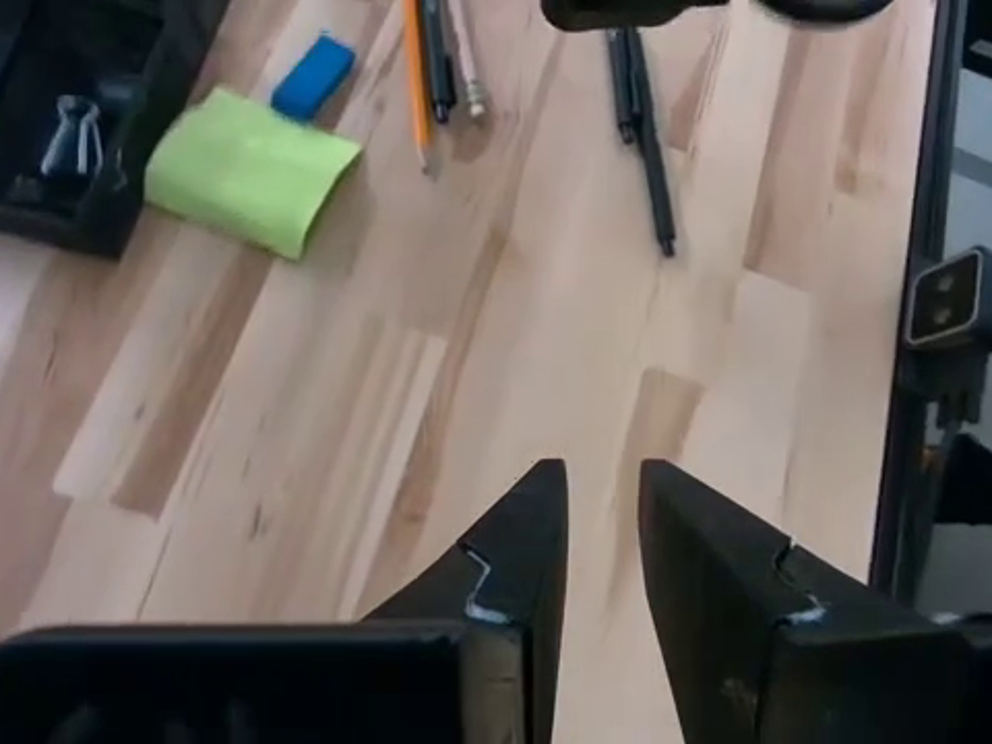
- Operator question: how far should I jog the arm left/right and up/down to center on the block at (311, 75)?
Options: 132 millimetres right, 84 millimetres up | 132 millimetres left, 84 millimetres up | 132 millimetres left, 84 millimetres down | 132 millimetres right, 84 millimetres down
- 132 millimetres left, 84 millimetres up
- Along the approach axis only, how far from the fingertips to the block at (311, 75)?
Options: 577 millimetres | 1257 millimetres | 265 millimetres
- 265 millimetres
